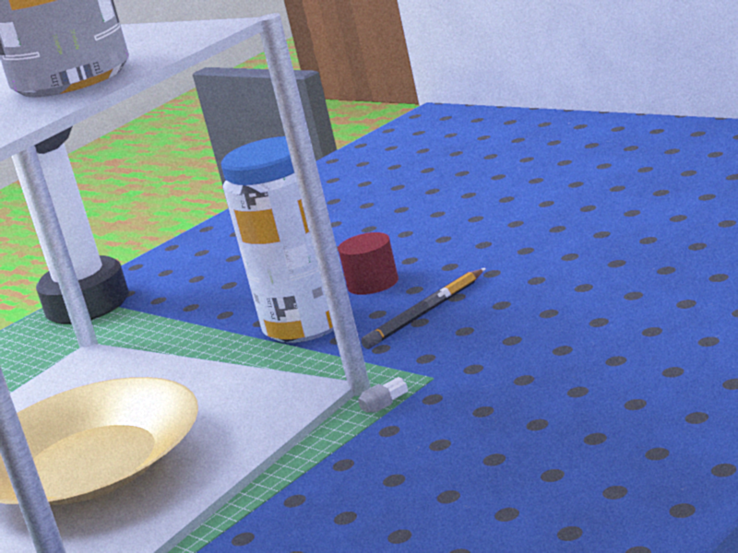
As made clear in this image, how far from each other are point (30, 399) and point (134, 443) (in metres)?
0.15

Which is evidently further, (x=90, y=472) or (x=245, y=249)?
(x=245, y=249)

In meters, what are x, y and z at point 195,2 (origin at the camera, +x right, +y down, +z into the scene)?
(-0.612, -0.966, 5.070)

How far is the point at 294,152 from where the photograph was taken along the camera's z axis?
0.95 meters

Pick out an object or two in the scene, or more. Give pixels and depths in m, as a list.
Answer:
- cylinder [368, 263]: 1.175 m
- jar [276, 241]: 1.088 m

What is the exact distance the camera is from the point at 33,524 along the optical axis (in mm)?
796

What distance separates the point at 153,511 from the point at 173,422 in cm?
9.5

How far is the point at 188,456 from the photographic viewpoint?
3.212 ft

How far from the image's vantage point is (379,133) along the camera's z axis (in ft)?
5.21

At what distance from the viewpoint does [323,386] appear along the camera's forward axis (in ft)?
3.38

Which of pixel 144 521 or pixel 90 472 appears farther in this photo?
pixel 90 472

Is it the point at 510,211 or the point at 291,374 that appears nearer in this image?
the point at 291,374

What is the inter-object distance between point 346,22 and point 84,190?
3.061 ft

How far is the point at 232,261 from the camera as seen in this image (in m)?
1.32

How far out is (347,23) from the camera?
4.36 meters

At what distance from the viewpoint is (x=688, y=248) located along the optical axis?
113.4 centimetres

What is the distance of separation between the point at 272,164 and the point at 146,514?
28.7 centimetres

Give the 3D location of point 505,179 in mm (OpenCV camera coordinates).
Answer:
(129, -92, 1368)
